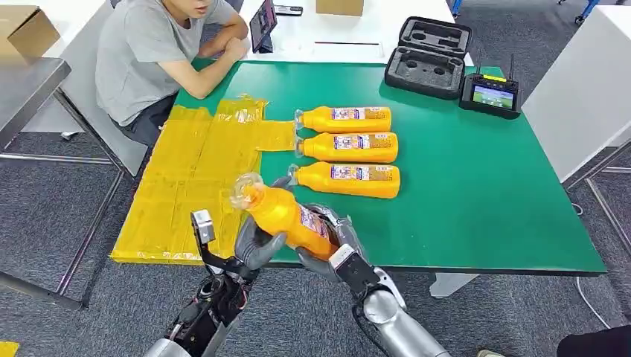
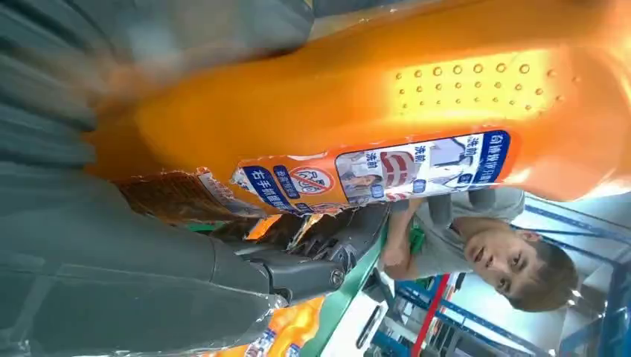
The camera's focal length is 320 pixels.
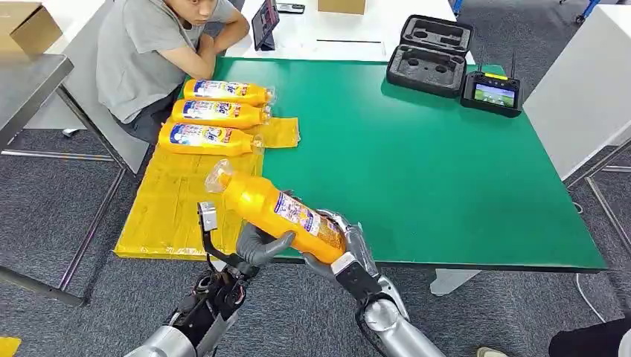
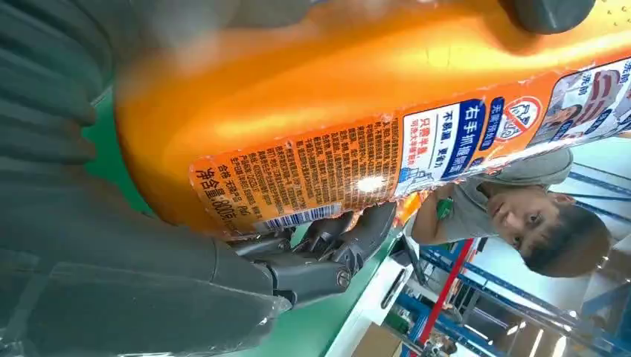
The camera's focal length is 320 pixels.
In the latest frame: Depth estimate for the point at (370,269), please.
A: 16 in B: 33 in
B
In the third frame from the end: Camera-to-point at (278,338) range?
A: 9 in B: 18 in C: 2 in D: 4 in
B
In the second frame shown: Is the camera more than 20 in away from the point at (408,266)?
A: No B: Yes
B
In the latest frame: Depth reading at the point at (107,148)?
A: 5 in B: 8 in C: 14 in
B
